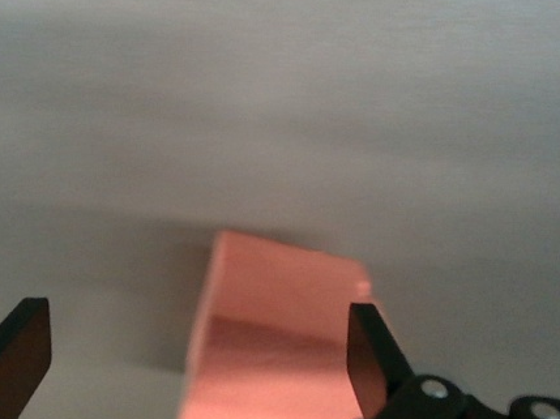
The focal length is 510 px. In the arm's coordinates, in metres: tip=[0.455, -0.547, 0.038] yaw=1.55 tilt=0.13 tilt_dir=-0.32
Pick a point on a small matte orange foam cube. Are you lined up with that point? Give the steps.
Small matte orange foam cube: pixel (272, 351)
Going straight down, the gripper lands at: (199, 331)
Error right in the picture ≈ 0.024 m
Error up in the picture ≈ 0.003 m
Picture right, in the arm's axes = (cos(yaw), sin(yaw)) = (cos(1.55), sin(1.55)) = (0.021, 1.000)
Picture up, in the arm's axes = (-sin(yaw), cos(yaw)) = (-1.000, 0.021)
Move = error right · picture right + error up · picture up = 0.024 · (0.021, 1.000) + 0.003 · (-1.000, 0.021) = (-0.002, 0.024) m
Target = tip + move = (0.455, -0.547) + (-0.002, 0.024) = (0.453, -0.523) m
Length of the move = √((-0.002)² + 0.024²) = 0.024 m
Lined up (within 0.02 m)? 0.024 ≥ 0.02, so no
